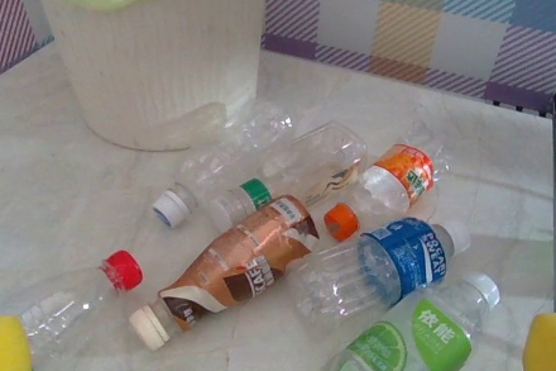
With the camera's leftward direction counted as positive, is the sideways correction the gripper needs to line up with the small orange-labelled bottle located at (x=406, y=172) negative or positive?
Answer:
Negative.
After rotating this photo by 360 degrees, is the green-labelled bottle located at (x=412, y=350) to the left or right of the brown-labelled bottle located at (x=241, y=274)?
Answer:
Right.
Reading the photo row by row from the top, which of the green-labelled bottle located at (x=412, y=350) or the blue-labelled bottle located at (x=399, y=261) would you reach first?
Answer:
The blue-labelled bottle.
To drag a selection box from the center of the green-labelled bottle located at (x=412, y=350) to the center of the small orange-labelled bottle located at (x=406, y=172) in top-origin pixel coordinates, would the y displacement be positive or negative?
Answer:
Negative.
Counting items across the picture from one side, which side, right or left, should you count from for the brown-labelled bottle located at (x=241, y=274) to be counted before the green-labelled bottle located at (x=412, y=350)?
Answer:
Left.
